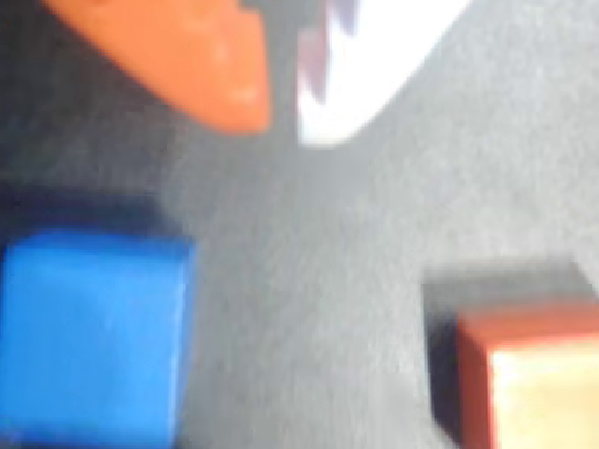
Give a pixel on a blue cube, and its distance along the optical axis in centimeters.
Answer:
(90, 343), 13.9 centimeters

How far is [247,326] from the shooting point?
6.48 inches

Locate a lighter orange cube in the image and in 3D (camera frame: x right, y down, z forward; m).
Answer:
(566, 409), at (0.041, 0.029, 0.140)

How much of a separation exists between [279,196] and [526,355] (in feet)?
0.169

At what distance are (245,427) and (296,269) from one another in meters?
0.031

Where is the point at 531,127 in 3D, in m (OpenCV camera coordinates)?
(0.042, -0.018, 0.167)

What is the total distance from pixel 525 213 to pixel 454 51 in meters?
0.033

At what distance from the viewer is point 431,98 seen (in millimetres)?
164

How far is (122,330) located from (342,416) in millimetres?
49

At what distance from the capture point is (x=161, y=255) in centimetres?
14.3

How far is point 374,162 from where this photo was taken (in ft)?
0.539

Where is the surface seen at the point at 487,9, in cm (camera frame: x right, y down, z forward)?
(3.4, -3.9, 16.4)

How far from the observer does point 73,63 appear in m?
0.155

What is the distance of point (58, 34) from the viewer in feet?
0.507

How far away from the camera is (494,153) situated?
0.548ft

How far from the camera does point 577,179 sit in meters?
0.169
